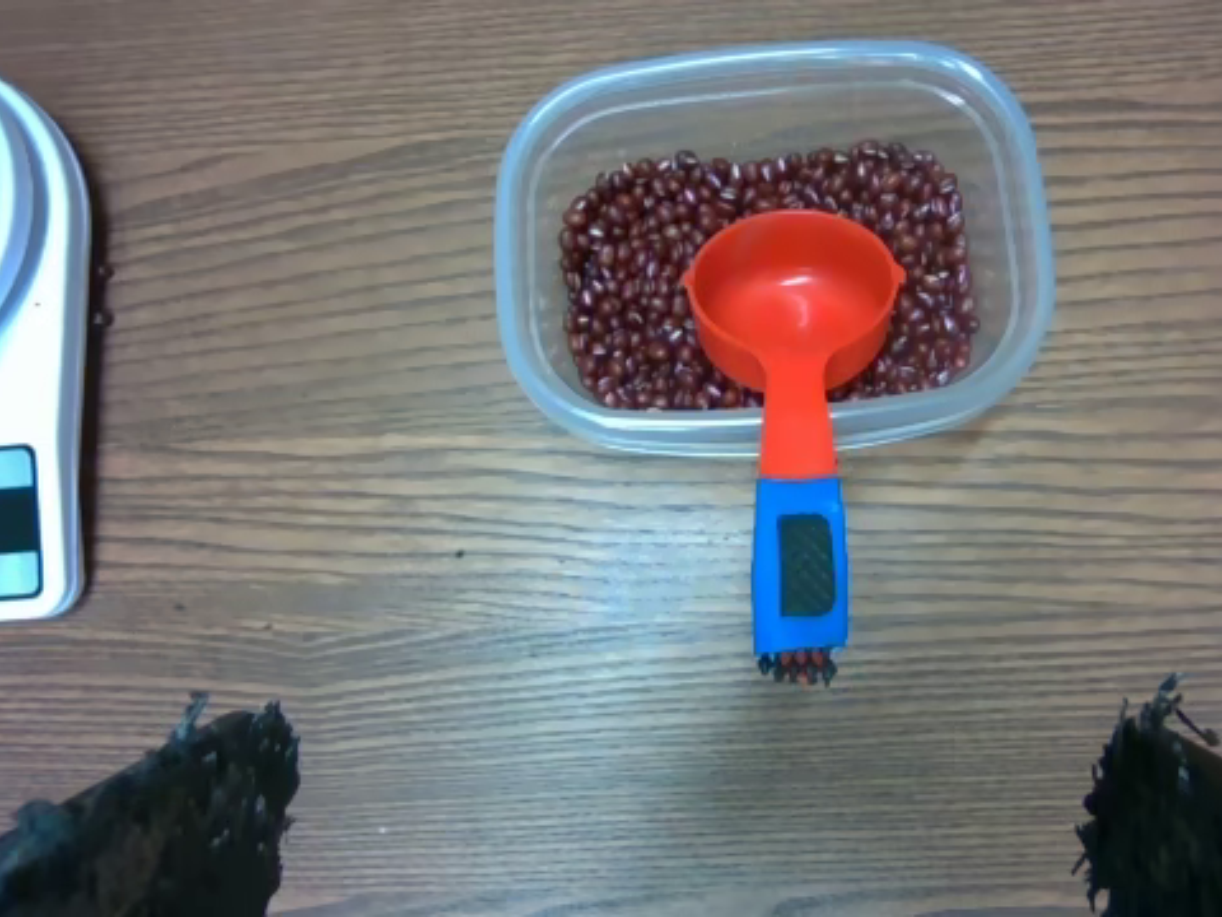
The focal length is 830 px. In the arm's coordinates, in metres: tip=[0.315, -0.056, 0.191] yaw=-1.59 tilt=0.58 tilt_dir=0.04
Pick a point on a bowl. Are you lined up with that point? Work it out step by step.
Bowl: pixel (770, 100)
Spot straight below the gripper: (728, 637)
Offset right in the picture ≈ 0.014 m
Offset up in the picture ≈ 0.166 m
Picture right, in the arm's axes = (cos(yaw), sin(yaw)) = (cos(-1.59), sin(-1.59)) = (-0.019, -1.000)
Picture up, in the arm's axes = (-sin(yaw), cos(yaw)) = (1.000, -0.019)
Move = offset right * picture right + offset up * picture up = 0.014 * (-0.019, -1.000) + 0.166 * (1.000, -0.019) = (0.166, -0.017) m
Goal = tip + move = (0.315, -0.056) + (0.166, -0.017) = (0.481, -0.073) m
Length of the move = sqrt(0.166^2 + (-0.017)^2) = 0.167 m
Lined up (within 0.02 m)? 0.167 >= 0.02, so no
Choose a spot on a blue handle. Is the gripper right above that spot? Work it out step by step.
Blue handle: pixel (798, 571)
Spot straight below the gripper: (728, 637)
Offset right in the picture ≈ 0.018 m
Offset up in the picture ≈ 0.022 m
Picture right, in the arm's axes = (cos(yaw), sin(yaw)) = (cos(-1.59), sin(-1.59)) = (-0.019, -1.000)
Picture up, in the arm's axes = (-sin(yaw), cos(yaw)) = (1.000, -0.019)
Move = offset right * picture right + offset up * picture up = 0.018 * (-0.019, -1.000) + 0.022 * (1.000, -0.019) = (0.022, -0.018) m
Goal = tip + move = (0.315, -0.056) + (0.022, -0.018) = (0.337, -0.074) m
Length of the move = sqrt(0.022^2 + (-0.018)^2) = 0.028 m
Lined up (within 0.02 m)? 0.028 >= 0.02, so no
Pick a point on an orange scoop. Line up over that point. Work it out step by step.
Orange scoop: pixel (793, 281)
Spot straight below the gripper: (728, 637)
Offset right in the picture ≈ 0.023 m
Offset up in the picture ≈ 0.121 m
Picture right, in the arm's axes = (cos(yaw), sin(yaw)) = (cos(-1.59), sin(-1.59)) = (-0.019, -1.000)
Picture up, in the arm's axes = (-sin(yaw), cos(yaw)) = (1.000, -0.019)
Move = offset right * picture right + offset up * picture up = 0.023 * (-0.019, -1.000) + 0.121 * (1.000, -0.019) = (0.121, -0.025) m
Goal = tip + move = (0.315, -0.056) + (0.121, -0.025) = (0.436, -0.081) m
Length of the move = sqrt(0.121^2 + (-0.025)^2) = 0.124 m
Lined up before moving (within 0.02 m)? 0.124 >= 0.02, so no
